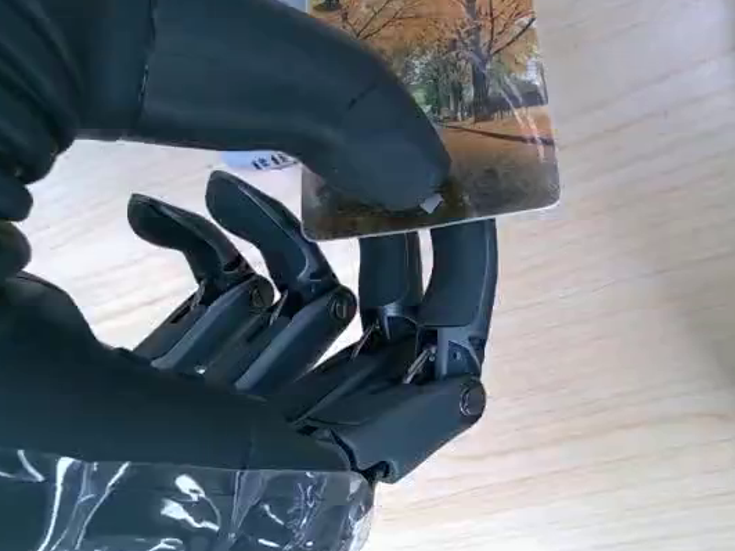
Point (654, 294) or point (577, 431), farther from camera?
(A) point (577, 431)
(B) point (654, 294)

(A) point (577, 431)

Is point (629, 411) nearer the camera than point (721, 96), or is it the reverse?
(A) point (721, 96)
(B) point (629, 411)

(A) point (721, 96)

Could you estimate how far point (193, 201) is from the camera?
(A) 0.252m
(B) 0.080m
(C) 0.172m
(D) 0.118m

(A) 0.252m

Say the depth of point (712, 398).
(A) 0.132m
(B) 0.231m

(B) 0.231m

Depth reading at point (507, 270)?
(A) 0.108m
(B) 0.488m
(C) 1.036m
(D) 0.230m

(D) 0.230m

